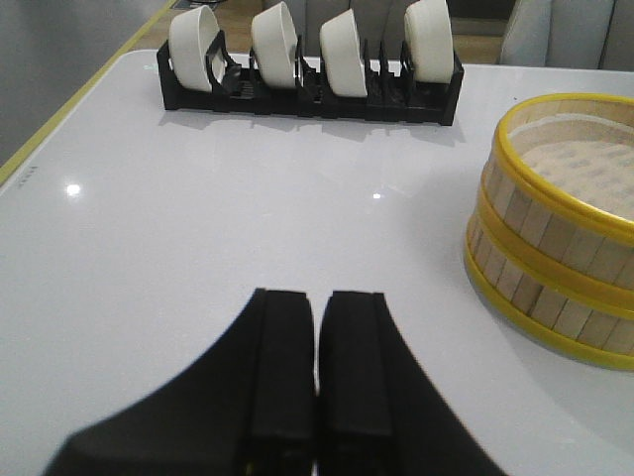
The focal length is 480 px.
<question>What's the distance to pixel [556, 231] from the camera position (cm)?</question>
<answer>34.5 centimeters.</answer>
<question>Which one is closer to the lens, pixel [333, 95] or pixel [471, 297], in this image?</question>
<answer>Pixel [471, 297].</answer>
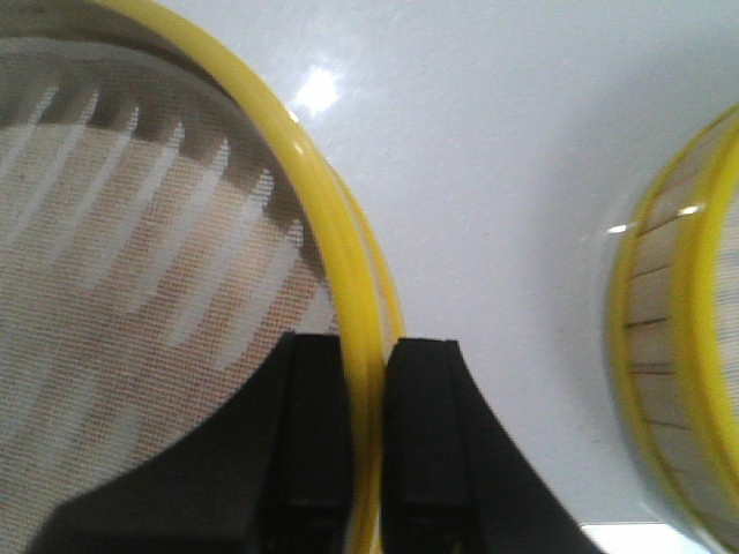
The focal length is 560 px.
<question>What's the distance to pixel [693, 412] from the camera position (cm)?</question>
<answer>17.6 centimeters.</answer>
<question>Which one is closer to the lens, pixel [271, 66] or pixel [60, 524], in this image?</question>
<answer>Pixel [60, 524].</answer>
